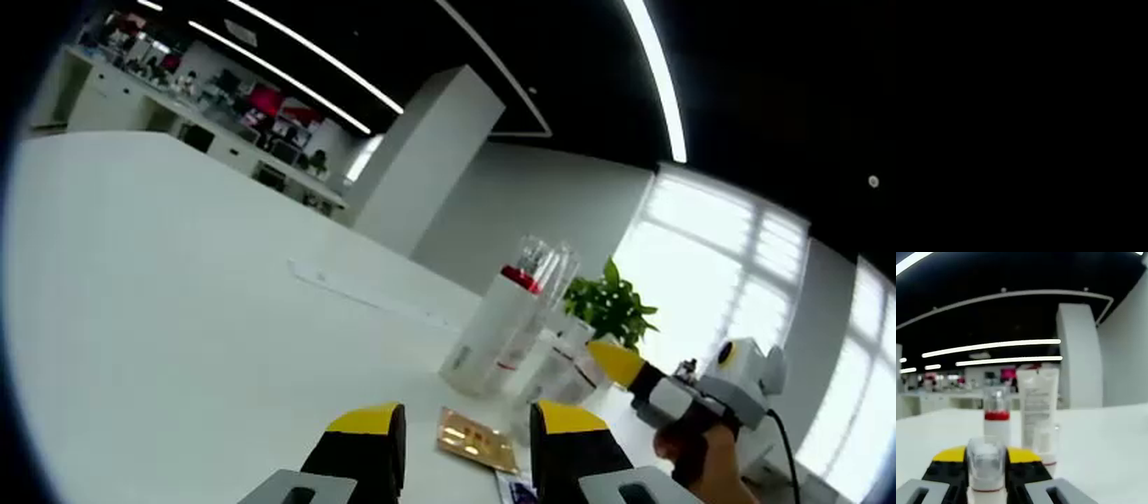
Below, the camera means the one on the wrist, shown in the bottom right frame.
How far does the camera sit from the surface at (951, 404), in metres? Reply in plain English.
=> From the lens, the surface at (951, 404) is about 2.500 metres away.
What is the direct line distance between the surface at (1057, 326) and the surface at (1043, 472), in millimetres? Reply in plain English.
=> The distance of the surface at (1057, 326) from the surface at (1043, 472) is about 3476 millimetres.
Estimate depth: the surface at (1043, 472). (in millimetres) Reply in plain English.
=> The surface at (1043, 472) is at a depth of 72 millimetres.
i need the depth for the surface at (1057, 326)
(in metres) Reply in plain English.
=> Seen from the camera, the surface at (1057, 326) lies at a depth of 3.183 metres.
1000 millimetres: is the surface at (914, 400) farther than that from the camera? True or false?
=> true
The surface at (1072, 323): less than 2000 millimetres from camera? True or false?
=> false
